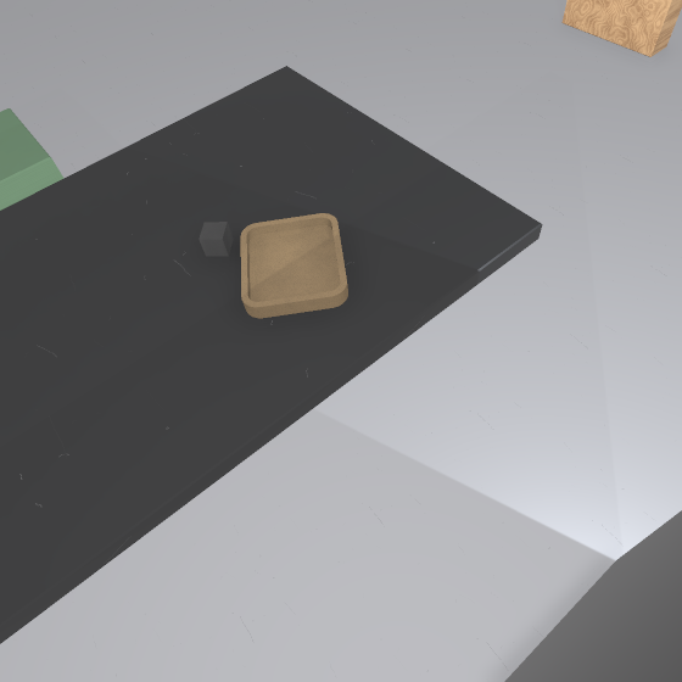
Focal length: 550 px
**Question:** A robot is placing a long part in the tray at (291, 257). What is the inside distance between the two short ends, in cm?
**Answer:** 12.8 cm

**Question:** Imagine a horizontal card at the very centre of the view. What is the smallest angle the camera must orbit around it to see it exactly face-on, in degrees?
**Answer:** 35 deg

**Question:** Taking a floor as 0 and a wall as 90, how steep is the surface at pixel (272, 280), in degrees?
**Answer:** 0 deg

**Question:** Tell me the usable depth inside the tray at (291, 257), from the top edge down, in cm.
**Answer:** 1.3 cm

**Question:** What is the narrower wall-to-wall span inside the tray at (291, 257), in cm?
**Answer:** 11.2 cm

